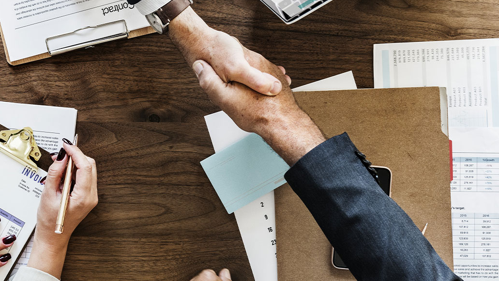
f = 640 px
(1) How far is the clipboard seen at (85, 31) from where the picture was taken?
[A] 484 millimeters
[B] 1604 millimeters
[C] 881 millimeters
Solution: C
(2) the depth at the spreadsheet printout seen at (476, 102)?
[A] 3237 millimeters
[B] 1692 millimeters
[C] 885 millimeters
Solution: C
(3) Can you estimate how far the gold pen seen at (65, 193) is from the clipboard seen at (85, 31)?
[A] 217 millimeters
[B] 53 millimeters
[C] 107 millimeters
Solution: A
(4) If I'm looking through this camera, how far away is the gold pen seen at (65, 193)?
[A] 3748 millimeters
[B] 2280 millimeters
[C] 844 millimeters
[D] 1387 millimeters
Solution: C
